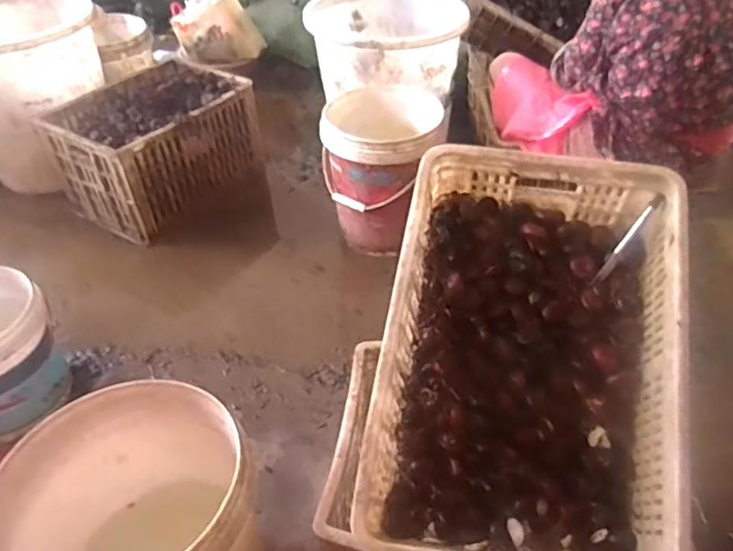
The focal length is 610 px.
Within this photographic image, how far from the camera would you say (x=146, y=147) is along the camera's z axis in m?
1.653

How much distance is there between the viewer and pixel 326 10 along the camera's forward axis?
6.293ft

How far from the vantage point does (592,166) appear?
0.797m

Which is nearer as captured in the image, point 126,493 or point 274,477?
point 126,493

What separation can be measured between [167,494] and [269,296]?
637 mm

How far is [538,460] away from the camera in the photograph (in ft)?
2.567

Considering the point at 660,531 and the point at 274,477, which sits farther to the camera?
the point at 274,477

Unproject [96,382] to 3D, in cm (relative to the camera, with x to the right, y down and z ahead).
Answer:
(-58.0, 23.2, 139.8)

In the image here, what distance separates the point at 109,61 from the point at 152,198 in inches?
27.54

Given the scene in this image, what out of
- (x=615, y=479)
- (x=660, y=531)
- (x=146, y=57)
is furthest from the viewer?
(x=146, y=57)

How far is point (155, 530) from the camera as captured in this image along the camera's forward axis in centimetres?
107.9

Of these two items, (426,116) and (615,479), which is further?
(426,116)

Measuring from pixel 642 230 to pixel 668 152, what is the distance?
1.736ft

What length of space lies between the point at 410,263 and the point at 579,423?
1.025 feet

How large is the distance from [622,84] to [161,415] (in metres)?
1.070

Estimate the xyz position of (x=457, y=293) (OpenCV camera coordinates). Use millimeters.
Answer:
(130, 25, 838)

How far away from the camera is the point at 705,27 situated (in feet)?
3.627

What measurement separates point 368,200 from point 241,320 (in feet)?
1.432

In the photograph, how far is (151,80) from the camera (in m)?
1.891

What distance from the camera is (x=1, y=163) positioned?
190.0 cm

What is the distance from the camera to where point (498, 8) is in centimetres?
182.1

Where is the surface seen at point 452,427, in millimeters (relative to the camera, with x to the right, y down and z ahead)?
(116, 199, 794)

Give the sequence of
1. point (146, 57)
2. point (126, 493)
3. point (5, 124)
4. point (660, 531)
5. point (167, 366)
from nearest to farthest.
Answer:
point (660, 531) → point (126, 493) → point (167, 366) → point (5, 124) → point (146, 57)
